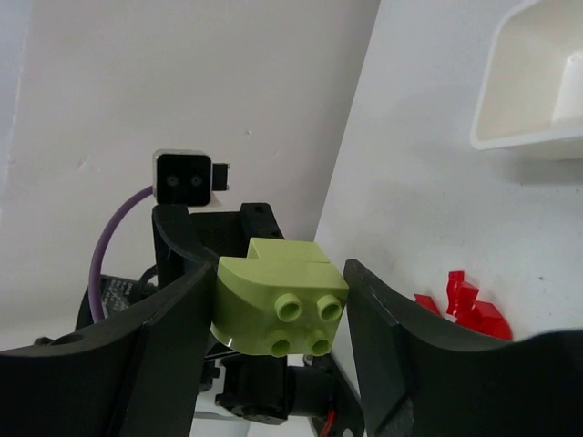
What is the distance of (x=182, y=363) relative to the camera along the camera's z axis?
0.101 m

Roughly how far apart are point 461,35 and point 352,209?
0.890 ft

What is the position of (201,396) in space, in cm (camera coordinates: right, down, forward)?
(-10.9, 20.9, 42.6)

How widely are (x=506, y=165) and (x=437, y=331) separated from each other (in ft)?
0.889

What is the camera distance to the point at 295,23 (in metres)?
0.668

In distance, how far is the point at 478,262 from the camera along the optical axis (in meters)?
0.300

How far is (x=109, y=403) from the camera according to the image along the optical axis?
6.3cm

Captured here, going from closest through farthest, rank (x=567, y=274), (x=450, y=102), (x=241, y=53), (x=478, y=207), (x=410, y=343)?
(x=410, y=343) → (x=567, y=274) → (x=478, y=207) → (x=450, y=102) → (x=241, y=53)

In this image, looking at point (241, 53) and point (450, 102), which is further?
point (241, 53)

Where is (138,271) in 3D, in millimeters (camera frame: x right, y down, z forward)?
(-301, 98, 696)

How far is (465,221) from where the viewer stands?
32.5cm

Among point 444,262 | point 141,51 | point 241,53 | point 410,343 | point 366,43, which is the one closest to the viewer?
point 410,343

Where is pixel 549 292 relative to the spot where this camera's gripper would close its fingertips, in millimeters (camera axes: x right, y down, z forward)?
(176, 28, 87)

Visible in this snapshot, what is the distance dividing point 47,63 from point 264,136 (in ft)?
1.243

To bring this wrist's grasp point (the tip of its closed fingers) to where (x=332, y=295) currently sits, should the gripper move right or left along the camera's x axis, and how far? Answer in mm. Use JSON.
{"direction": "right", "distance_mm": 19}

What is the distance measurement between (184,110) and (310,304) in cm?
61.3

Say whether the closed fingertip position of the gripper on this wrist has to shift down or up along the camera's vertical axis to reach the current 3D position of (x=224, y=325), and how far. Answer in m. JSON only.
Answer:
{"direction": "down", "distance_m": 0.018}

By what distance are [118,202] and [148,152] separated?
0.108 m

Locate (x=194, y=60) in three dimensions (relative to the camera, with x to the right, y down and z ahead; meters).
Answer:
(-0.177, -0.288, 0.641)

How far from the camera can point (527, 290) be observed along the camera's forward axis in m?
0.252

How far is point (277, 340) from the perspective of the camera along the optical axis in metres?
0.124

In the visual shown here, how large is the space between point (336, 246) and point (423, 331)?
520mm

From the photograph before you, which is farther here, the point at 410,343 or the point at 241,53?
the point at 241,53

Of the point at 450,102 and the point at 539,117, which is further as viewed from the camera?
the point at 450,102

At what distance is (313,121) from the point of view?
2.356 feet

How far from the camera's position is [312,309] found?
127 millimetres

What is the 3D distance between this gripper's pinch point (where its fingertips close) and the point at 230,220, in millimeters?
127
